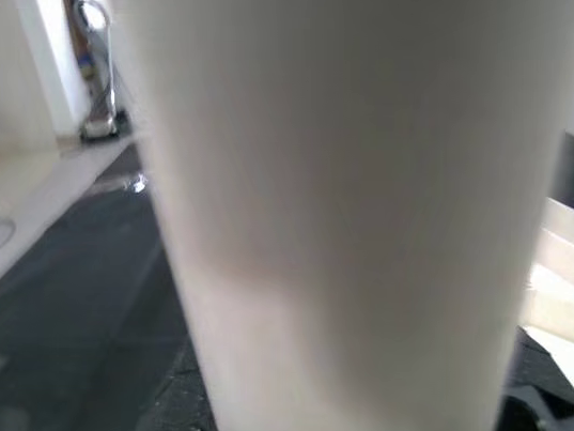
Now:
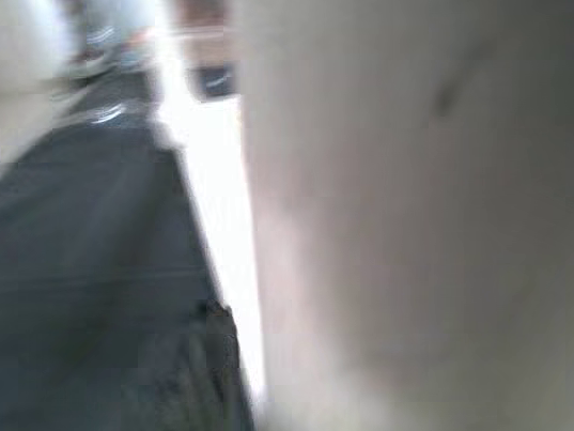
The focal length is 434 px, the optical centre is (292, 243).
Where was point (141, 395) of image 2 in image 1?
on the gripper
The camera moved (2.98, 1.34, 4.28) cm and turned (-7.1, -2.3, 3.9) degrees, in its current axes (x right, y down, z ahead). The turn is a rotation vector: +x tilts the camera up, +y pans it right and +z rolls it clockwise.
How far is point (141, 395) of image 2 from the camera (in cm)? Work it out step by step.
Match in image 1: it moves with the camera, so can't triangulate
Depth by eye ~ 6.7 cm
